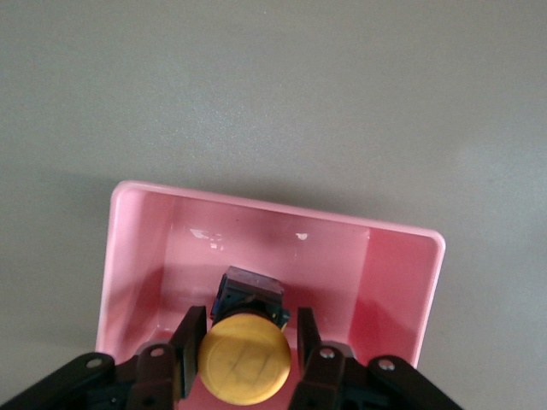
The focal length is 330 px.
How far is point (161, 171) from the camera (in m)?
0.203
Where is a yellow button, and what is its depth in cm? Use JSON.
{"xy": [244, 359], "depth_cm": 13.4}
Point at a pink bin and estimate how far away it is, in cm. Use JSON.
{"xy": [365, 273], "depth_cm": 21.4}
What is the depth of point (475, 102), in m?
0.211
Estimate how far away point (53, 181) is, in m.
0.199
